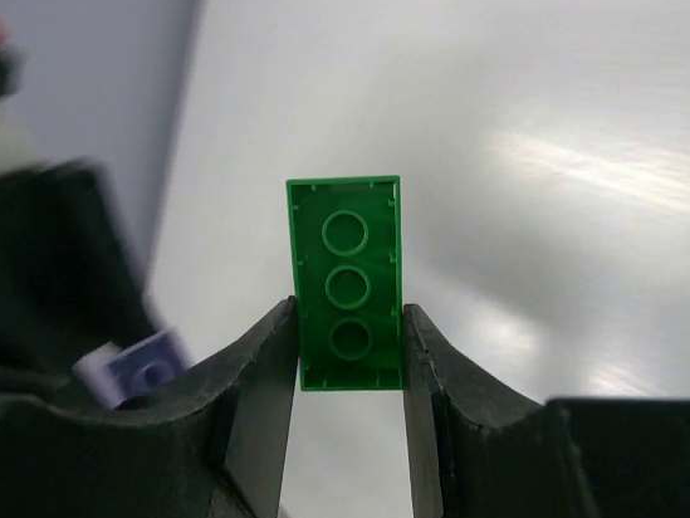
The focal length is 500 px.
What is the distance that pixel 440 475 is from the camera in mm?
64

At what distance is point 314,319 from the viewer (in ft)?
0.501

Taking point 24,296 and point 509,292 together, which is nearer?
point 24,296

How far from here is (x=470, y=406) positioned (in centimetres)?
7.2

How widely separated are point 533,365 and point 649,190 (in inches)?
4.68

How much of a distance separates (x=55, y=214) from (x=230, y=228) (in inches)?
12.60

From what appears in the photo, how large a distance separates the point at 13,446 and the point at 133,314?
0.219 m

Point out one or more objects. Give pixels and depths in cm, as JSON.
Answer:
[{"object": "green brick", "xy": [346, 281], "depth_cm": 14.9}]

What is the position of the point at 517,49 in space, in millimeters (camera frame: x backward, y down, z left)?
(-305, -133, -109)

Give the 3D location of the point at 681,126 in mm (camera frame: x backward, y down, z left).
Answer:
(-239, -67, -171)

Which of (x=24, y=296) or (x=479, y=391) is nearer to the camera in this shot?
(x=479, y=391)

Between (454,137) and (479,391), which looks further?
(454,137)

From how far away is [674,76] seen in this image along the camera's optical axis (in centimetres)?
24.2

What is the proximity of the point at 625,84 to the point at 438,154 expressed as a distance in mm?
126

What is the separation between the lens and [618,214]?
260 millimetres

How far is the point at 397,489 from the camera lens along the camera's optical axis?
371mm

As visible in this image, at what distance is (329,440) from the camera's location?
425mm

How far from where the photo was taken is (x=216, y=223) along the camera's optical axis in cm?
56.9
